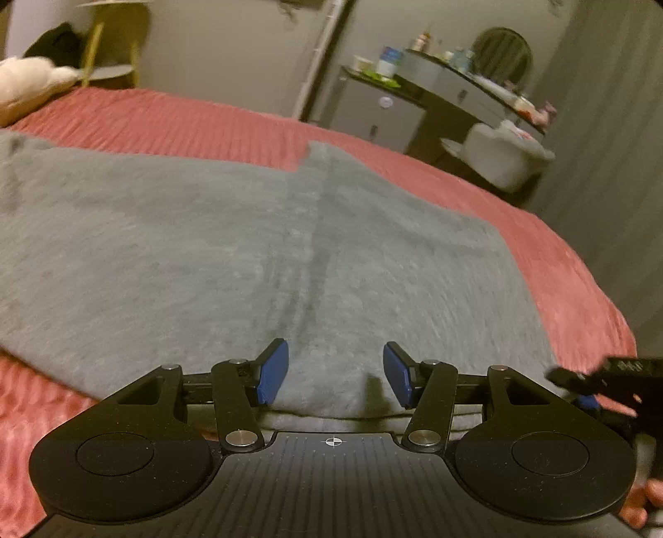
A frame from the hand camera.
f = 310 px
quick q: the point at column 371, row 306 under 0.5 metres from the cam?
Yes
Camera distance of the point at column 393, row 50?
1.316 metres, roughly.
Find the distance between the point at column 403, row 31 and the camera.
It's 1.251 metres away.
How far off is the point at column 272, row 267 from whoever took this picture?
Approximately 0.217 metres.
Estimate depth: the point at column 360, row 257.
Maybe 0.248 metres.
